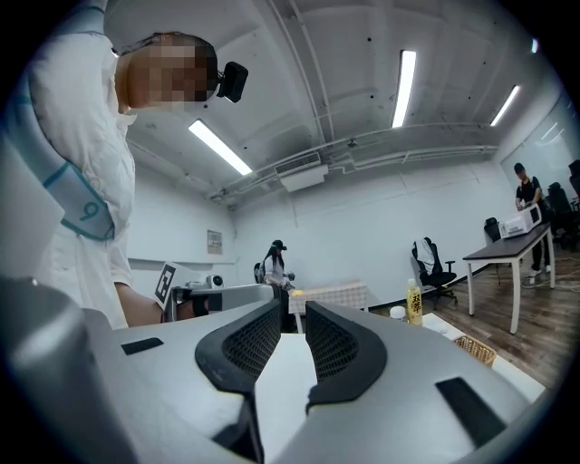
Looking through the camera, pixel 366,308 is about 141.8 cm away.
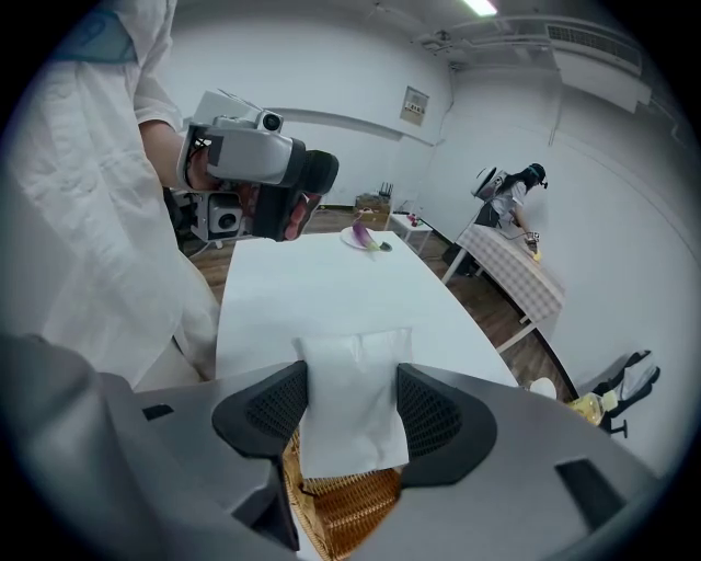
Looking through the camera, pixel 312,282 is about 40.2 cm away.
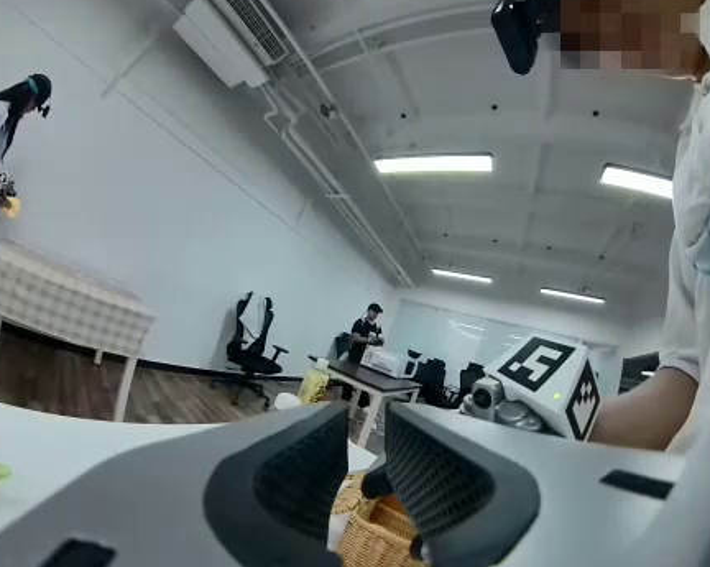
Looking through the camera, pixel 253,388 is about 267.9 cm away.
